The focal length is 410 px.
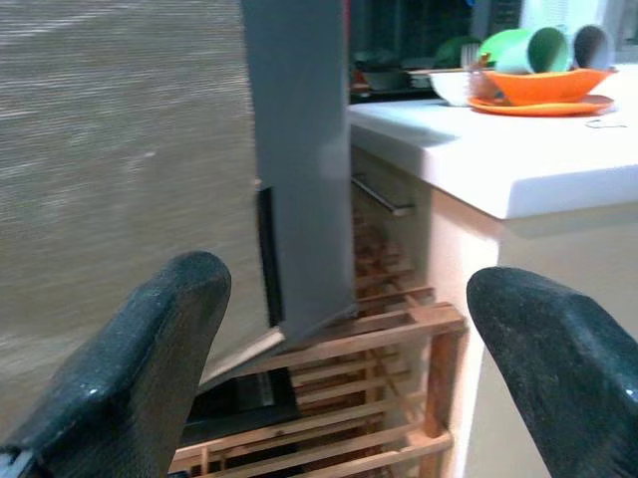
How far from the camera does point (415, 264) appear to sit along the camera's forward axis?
0.49 m

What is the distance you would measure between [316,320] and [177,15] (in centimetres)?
25.8

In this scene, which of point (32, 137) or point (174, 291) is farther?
point (32, 137)

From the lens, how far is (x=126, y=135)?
0.23 meters

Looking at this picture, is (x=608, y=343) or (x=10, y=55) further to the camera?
(x=10, y=55)

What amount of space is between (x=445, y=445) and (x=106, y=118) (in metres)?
0.48

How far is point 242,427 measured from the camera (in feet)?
1.55

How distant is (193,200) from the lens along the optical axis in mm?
255

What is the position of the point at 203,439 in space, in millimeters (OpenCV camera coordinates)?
(-136, 230, 460)

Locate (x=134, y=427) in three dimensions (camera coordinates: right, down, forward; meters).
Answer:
(-0.029, 0.029, 0.061)

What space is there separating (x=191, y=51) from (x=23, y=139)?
0.325 feet

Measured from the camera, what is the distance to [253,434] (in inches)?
18.65

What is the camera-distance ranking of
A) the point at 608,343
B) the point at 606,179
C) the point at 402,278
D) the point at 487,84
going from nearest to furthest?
1. the point at 608,343
2. the point at 606,179
3. the point at 402,278
4. the point at 487,84

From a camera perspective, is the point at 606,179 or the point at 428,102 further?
the point at 428,102

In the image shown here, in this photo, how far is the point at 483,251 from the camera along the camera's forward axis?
0.36 metres

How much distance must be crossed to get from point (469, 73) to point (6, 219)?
0.73m

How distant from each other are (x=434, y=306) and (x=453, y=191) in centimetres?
12.0

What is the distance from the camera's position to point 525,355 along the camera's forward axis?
7.8 centimetres

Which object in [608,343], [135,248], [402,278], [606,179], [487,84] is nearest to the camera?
[608,343]

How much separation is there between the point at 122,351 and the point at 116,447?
0.045 feet

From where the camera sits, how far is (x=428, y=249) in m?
0.46

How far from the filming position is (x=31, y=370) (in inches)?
9.49

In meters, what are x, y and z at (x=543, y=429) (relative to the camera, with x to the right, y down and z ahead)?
(0.040, 0.035, 0.073)
